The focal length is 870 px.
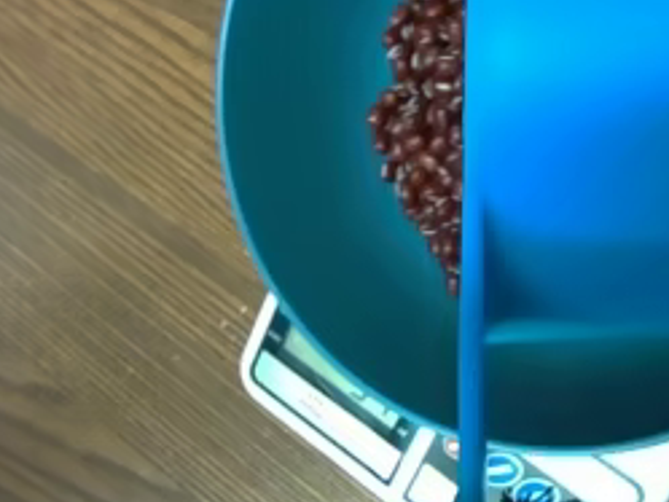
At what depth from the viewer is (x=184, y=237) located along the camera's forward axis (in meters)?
0.366

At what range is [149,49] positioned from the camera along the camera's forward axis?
37.3cm

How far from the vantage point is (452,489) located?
289 millimetres

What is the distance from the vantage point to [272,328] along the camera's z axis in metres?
0.324

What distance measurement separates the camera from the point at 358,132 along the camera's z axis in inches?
10.25

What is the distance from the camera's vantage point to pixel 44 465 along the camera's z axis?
407mm

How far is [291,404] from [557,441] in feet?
0.503

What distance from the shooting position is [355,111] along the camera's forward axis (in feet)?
0.854

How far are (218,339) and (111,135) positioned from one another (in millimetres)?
99

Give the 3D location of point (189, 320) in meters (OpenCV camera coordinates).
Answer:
(-0.055, 0.028, 0.365)

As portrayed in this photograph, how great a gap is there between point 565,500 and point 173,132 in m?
0.211

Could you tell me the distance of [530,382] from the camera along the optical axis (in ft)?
0.697

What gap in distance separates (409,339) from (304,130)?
66 millimetres

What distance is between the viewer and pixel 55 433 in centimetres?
40.3

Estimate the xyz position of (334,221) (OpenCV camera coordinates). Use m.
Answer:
(0.001, -0.008, 0.246)

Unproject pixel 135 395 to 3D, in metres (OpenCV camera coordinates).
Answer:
(-0.079, 0.060, 0.380)

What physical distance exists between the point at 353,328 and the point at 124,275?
0.596ft
